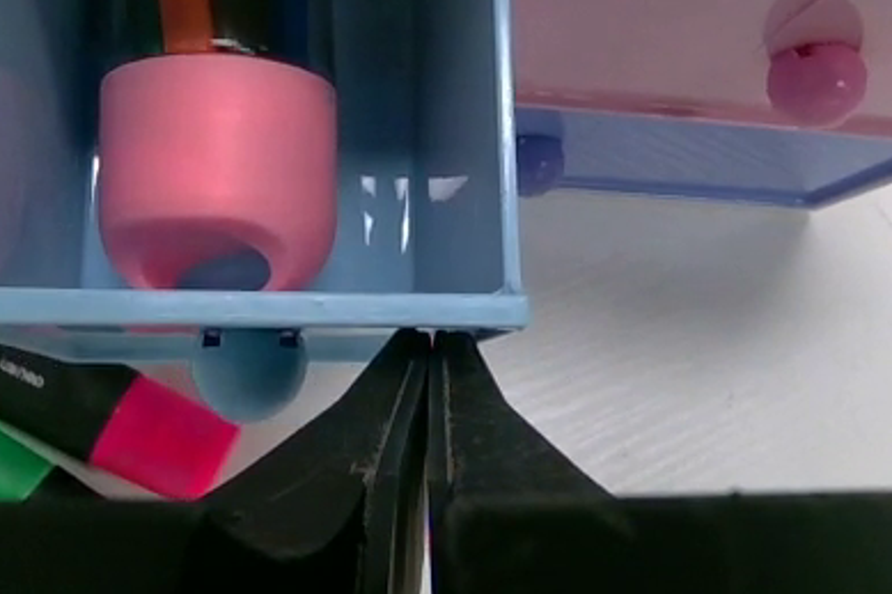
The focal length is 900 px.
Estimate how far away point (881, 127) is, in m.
0.216
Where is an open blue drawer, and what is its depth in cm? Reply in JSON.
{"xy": [74, 297], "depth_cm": 11.5}
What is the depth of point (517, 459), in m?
0.090
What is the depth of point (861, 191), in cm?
29.1
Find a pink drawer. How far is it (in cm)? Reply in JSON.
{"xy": [691, 30], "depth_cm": 16.8}
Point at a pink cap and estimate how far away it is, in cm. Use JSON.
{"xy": [166, 436], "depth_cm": 24.0}
